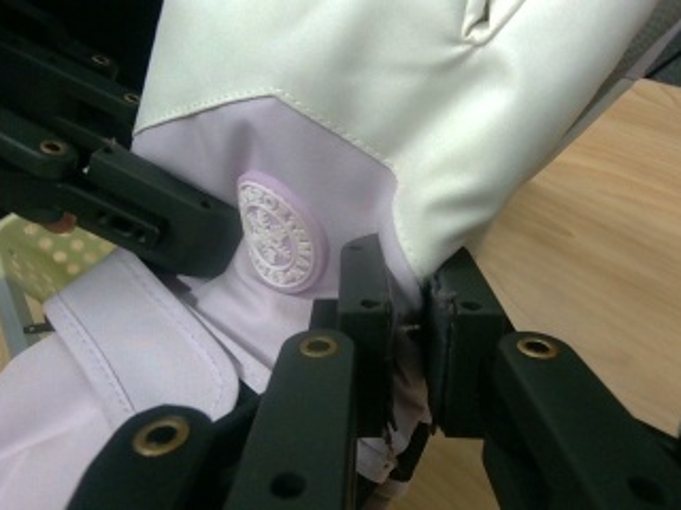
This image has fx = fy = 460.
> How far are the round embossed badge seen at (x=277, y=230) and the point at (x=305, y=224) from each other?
7mm
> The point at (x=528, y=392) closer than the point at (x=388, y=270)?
yes
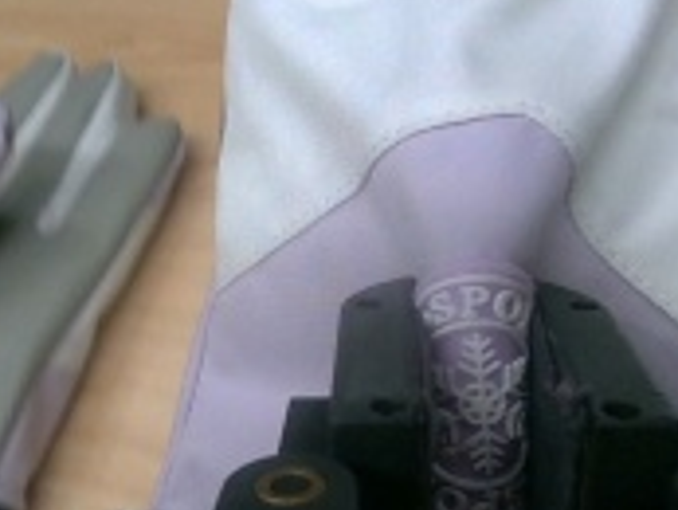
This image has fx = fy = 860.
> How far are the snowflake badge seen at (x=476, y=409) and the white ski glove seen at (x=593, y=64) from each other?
61mm
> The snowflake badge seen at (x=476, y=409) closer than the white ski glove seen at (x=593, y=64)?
yes
